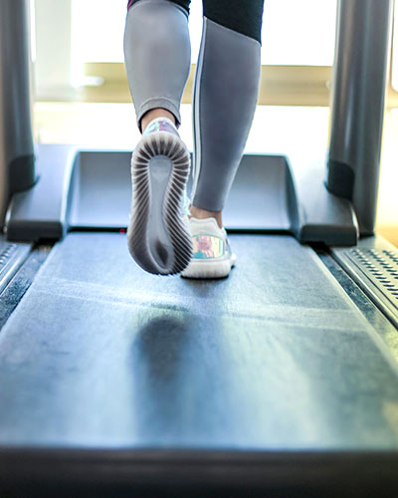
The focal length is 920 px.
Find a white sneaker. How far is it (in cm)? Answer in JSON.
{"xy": [159, 201], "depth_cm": 148.8}
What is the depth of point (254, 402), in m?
1.25
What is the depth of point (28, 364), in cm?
134.9
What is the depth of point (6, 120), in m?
2.21
